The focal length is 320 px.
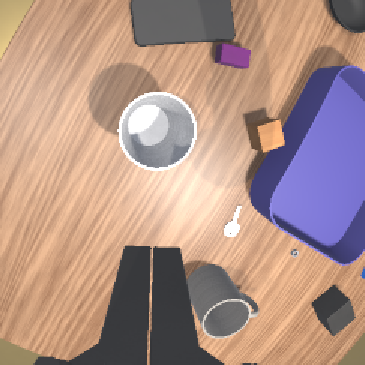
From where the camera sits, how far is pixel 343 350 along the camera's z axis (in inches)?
27.03

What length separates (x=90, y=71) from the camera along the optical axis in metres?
0.385

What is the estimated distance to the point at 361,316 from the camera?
26.00 inches

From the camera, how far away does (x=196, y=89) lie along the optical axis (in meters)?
0.425

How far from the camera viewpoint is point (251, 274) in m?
0.531

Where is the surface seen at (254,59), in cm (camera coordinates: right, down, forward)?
(10.8, -17.8, 43.3)

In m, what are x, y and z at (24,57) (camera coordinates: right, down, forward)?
(-0.204, -0.165, 0.358)

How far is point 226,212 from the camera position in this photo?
1.592 ft

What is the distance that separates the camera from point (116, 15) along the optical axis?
37.3 cm

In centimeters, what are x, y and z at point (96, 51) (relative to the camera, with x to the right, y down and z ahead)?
(-10.9, -17.1, 38.0)

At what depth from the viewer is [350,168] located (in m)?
0.522

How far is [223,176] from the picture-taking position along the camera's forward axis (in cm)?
46.8
